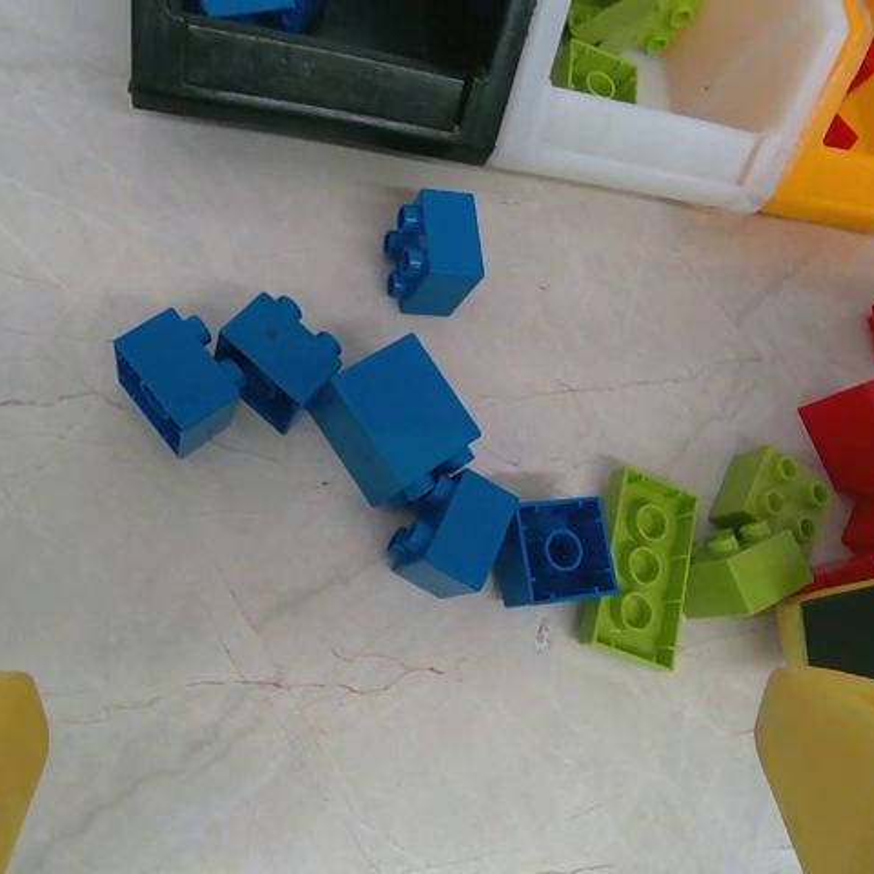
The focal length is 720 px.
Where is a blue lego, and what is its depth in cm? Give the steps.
Position in the image: (434, 244)
Endpoints: (434, 190), (434, 314)
Span in the image = 314 - 190 = 124 px
Real span ≈ 4.2 cm
Depth = focal length × real span / span in the image = 720 × 4.2 / 124 = 24.4 cm
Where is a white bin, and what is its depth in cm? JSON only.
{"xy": [709, 135], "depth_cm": 26.7}
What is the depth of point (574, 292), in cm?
28.2
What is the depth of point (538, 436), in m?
0.26
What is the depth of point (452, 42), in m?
0.26
